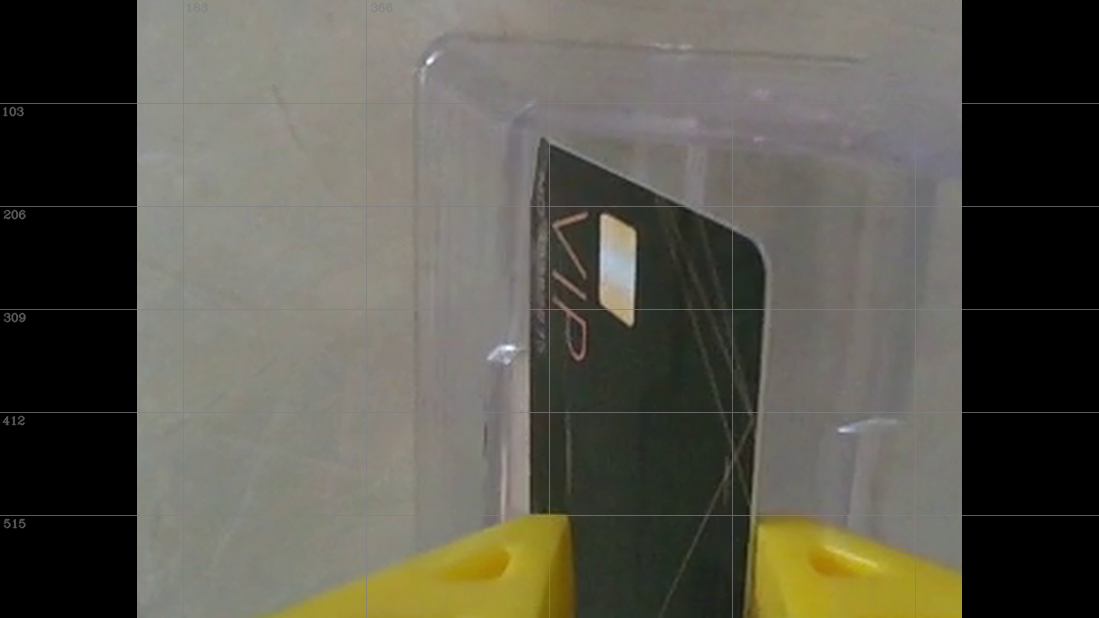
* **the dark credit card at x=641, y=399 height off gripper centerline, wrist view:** up by 15 millimetres
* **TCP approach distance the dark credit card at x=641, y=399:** 7 millimetres
